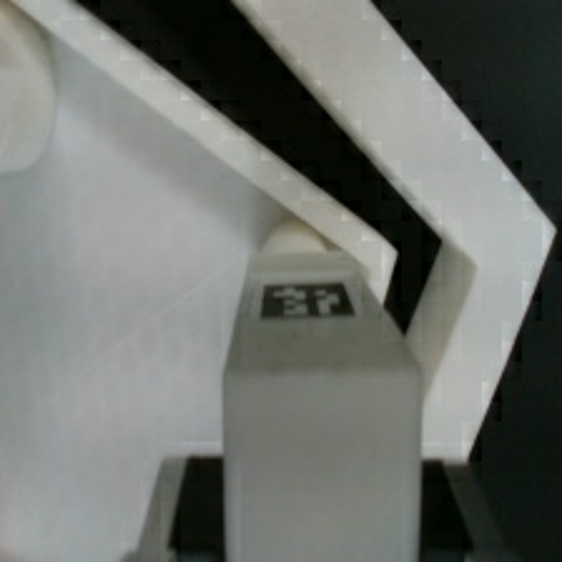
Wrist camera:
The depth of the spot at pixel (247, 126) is 153 mm.
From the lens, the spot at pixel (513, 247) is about 133 mm away.
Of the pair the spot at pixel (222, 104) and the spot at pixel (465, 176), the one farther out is the spot at pixel (222, 104).
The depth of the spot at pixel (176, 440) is 166 mm.
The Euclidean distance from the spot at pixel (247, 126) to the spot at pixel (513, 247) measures 97 mm.
